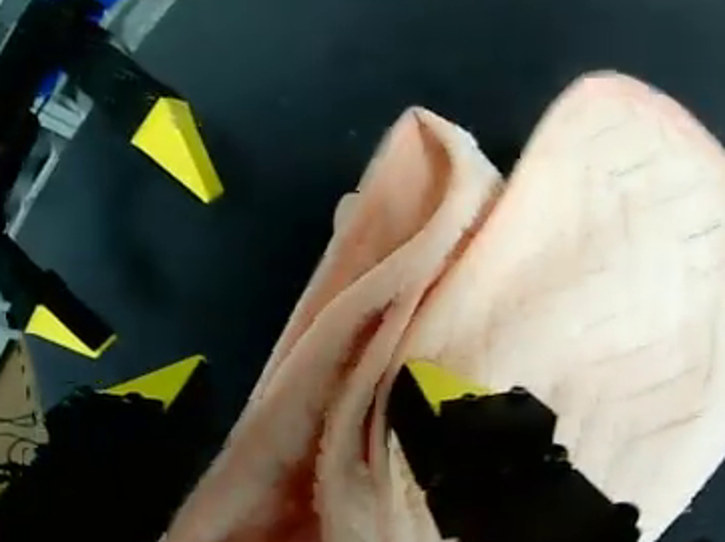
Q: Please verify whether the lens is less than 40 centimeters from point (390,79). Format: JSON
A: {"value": true}
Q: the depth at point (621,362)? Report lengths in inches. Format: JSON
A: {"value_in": 6.1}
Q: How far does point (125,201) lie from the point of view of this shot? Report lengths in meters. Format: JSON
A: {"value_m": 0.337}
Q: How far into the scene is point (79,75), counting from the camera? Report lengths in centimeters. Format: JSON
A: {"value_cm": 12.0}
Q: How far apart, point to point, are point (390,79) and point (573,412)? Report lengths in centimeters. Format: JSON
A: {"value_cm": 21.0}
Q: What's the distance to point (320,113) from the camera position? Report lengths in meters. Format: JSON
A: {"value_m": 0.259}
